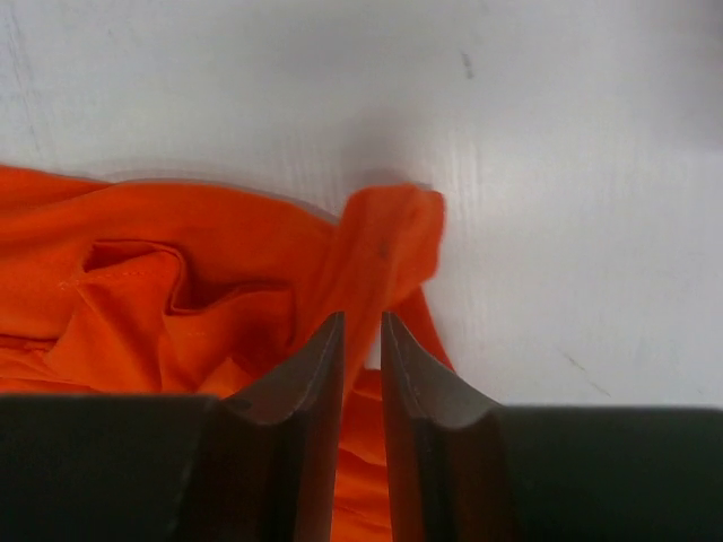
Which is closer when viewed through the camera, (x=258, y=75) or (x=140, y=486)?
(x=140, y=486)

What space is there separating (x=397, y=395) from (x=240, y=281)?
6.11 inches

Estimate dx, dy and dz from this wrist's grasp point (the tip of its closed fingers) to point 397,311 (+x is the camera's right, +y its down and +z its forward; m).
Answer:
(0.019, 0.000, 0.077)

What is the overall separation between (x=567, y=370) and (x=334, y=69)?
7.96 inches

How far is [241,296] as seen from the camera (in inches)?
8.18

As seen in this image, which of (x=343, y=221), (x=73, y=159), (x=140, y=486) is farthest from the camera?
(x=73, y=159)

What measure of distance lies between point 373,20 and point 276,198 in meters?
0.09

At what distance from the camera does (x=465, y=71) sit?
202 mm

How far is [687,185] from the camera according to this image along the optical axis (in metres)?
0.21

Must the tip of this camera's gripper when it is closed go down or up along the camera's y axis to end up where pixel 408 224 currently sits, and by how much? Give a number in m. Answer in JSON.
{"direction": "up", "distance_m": 0.040}

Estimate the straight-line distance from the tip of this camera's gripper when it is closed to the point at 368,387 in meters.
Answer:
0.09

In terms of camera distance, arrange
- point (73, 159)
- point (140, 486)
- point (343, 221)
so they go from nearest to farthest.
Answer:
point (140, 486) → point (343, 221) → point (73, 159)

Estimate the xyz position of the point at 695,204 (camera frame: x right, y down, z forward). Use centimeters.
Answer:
(16.5, -3.6, 21.7)

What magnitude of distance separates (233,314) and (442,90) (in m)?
0.14

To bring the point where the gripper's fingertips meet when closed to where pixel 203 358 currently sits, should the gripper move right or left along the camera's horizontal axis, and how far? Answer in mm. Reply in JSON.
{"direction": "left", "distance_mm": 75}

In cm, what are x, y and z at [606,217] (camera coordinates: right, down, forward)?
(12.2, -3.0, 22.0)

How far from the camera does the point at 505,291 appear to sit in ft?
0.77

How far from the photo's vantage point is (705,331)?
23.8 cm

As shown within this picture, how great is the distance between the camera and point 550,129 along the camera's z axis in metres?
0.21

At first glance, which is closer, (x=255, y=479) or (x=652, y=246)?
(x=255, y=479)

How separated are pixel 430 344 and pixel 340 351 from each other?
0.13 meters

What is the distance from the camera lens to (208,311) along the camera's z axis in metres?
0.20

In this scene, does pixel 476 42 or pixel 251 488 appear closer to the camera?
pixel 251 488

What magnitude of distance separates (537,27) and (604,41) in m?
0.03

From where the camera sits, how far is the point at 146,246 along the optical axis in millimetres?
217

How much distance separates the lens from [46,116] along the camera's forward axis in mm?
218

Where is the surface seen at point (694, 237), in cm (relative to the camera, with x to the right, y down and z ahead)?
(16.8, -2.0, 22.2)
